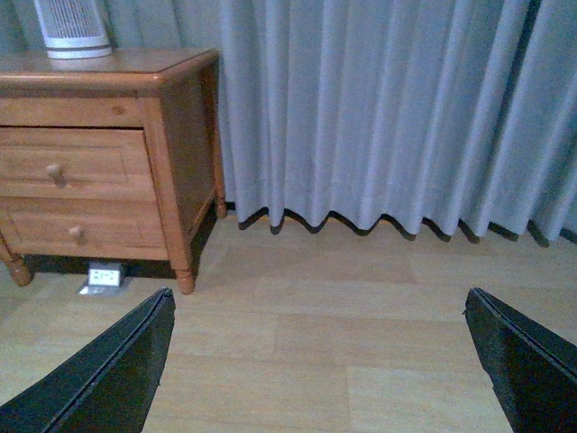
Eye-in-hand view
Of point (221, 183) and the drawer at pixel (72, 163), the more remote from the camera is point (221, 183).
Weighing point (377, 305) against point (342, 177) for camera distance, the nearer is point (377, 305).
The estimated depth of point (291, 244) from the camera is 104.9 cm.
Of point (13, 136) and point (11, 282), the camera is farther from point (11, 282).
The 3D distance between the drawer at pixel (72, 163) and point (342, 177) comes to 66.5 cm.
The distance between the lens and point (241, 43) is 82.4 cm.
